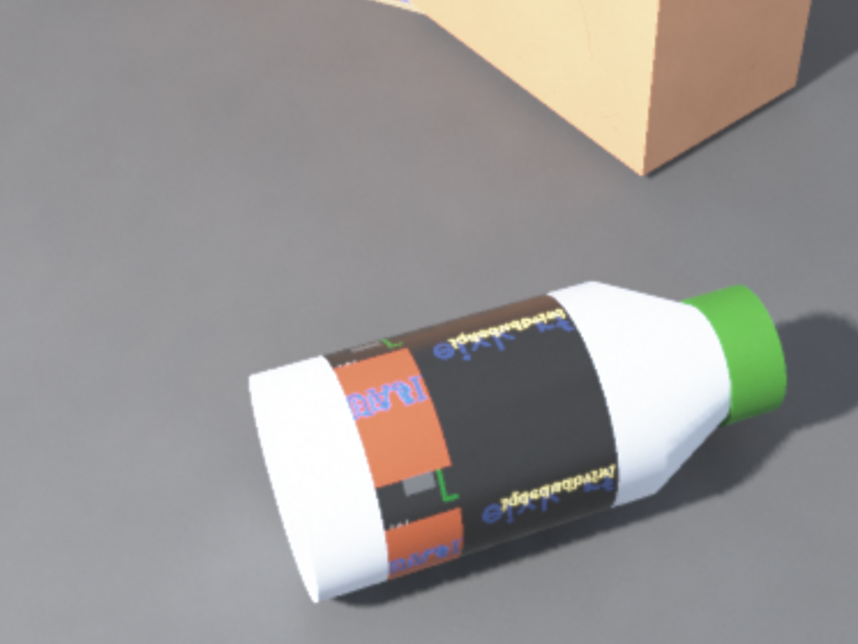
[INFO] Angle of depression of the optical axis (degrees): 47
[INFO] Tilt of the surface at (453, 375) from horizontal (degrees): 7
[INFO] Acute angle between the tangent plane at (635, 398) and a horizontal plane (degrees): 44
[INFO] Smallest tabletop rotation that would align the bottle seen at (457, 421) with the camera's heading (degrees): 73
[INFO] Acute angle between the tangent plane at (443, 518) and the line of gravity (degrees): 15
